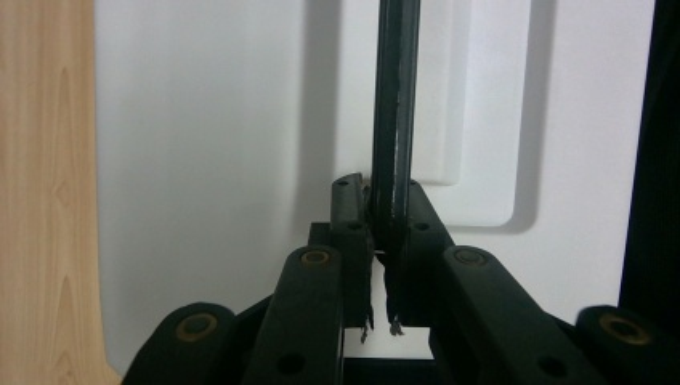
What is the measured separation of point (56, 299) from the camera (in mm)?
307

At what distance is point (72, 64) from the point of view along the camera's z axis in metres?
0.28

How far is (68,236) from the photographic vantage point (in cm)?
29.8

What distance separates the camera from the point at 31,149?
0.940ft

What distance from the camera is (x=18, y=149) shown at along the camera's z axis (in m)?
0.29

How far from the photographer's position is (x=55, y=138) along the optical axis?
0.936 feet

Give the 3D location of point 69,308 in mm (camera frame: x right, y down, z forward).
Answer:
(-240, 105, 308)

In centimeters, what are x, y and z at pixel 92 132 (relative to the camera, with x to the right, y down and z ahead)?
(-20.3, -4.9, 28.4)

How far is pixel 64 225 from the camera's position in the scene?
0.970ft

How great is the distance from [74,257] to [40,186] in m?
0.07

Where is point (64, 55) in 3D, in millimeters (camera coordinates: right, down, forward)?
(-220, -110, 277)

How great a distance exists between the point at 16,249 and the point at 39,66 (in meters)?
0.16

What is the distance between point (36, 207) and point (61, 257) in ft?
0.15

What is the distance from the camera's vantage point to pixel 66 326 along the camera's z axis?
310mm

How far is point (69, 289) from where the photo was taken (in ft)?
1.00
